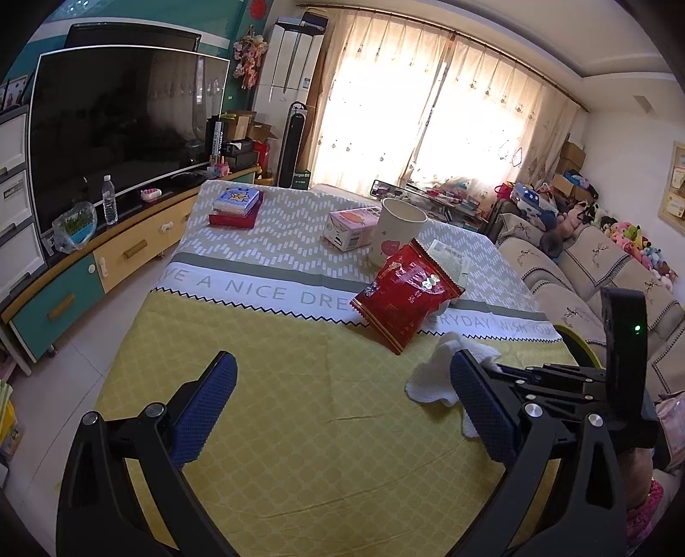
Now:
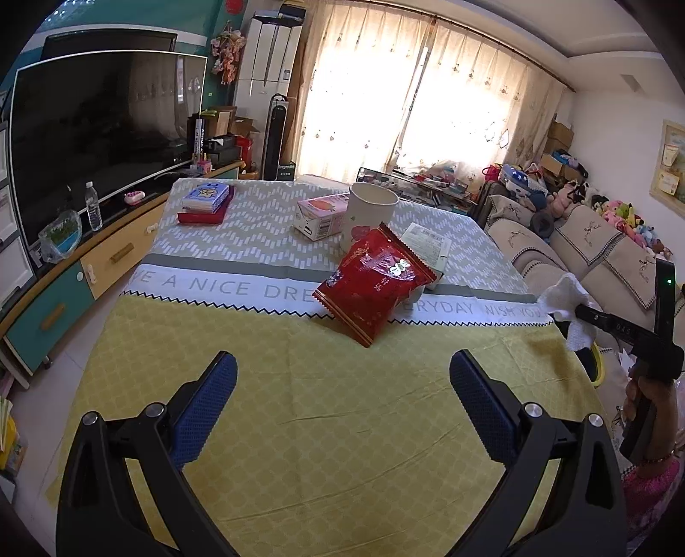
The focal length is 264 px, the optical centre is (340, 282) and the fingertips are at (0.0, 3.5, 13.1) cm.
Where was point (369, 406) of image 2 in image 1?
[402, 408]
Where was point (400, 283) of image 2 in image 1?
[431, 297]
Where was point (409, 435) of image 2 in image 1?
[437, 436]
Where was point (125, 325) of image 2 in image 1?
[158, 322]
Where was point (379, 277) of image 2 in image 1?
[412, 290]
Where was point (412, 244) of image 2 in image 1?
[438, 261]
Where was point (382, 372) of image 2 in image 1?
[412, 378]
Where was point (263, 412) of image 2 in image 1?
[306, 412]
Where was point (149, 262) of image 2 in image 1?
[182, 261]
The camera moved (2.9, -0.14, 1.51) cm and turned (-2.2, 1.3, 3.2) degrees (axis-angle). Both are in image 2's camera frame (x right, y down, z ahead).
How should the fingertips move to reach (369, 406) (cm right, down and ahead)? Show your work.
In image 1: (402, 408)
Lens distortion: too large to triangulate
Estimated depth: about 18.4 cm
Right of the camera: about 2.2 cm
Down from the camera: about 9.4 cm
Offset = (right, down, depth) - fingertips = (2.2, 9.4, 18.4) - (0.0, 3.5, 13.1) = (2.2, 5.9, 5.3) cm
Between the fingers? no
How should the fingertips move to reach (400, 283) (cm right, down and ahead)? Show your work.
In image 1: (431, 297)
Lens distortion: too large to triangulate
Estimated depth: about 23.0 cm
Right of the camera: about 5.4 cm
Down from the camera: about 0.1 cm
Offset = (right, down, depth) - fingertips = (5.4, 0.1, 23.0) - (0.0, 3.5, 13.1) = (5.4, -3.4, 9.9) cm
Between the fingers? no
